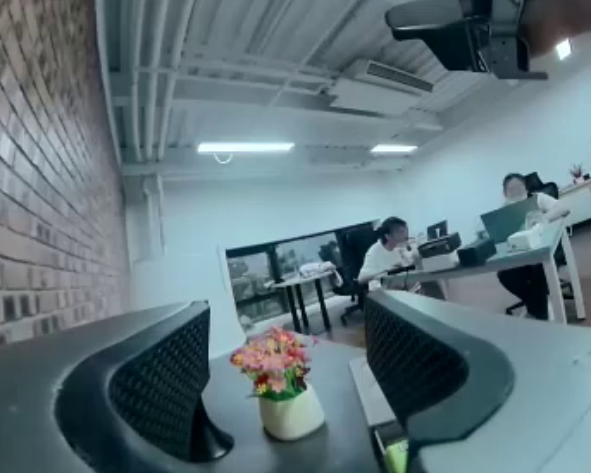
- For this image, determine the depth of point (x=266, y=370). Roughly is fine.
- About 17 in.
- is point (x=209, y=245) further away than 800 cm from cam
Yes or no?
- No.
